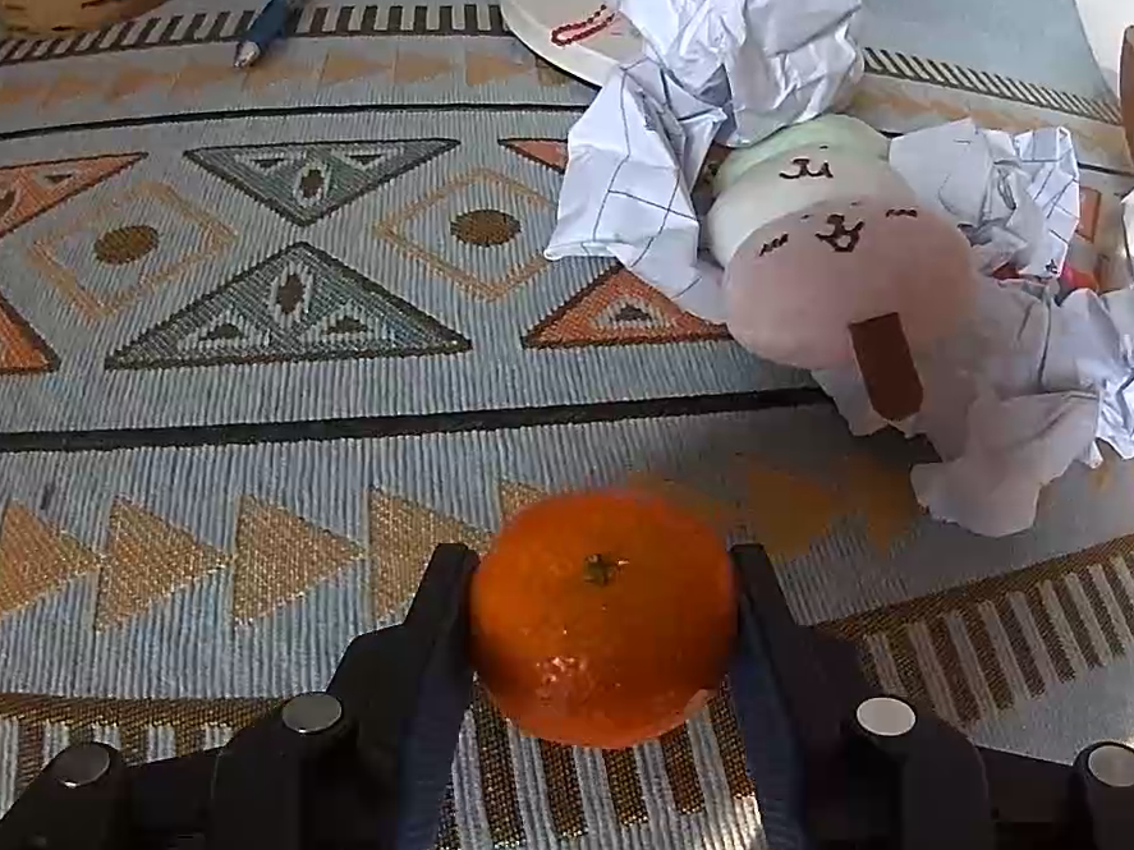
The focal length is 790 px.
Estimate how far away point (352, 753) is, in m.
0.075
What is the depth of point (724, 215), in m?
0.186
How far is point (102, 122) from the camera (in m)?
0.219
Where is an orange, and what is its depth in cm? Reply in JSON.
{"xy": [605, 597], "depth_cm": 9.7}
